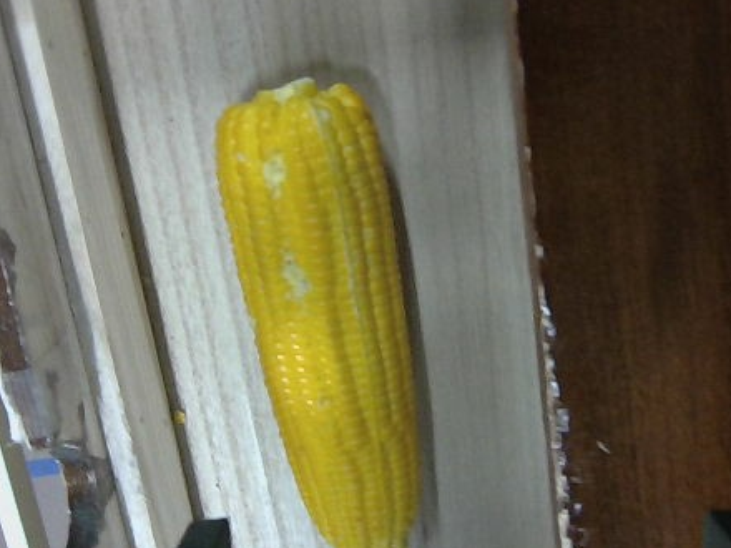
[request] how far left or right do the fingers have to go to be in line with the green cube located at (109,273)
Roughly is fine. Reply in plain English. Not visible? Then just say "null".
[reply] null
[request] Going 190 mm along the direction the fingers point: short of the corn located at (323,386) still? Write 1 for yes and 0 for no. Not visible? Then just say "null".
[reply] 0
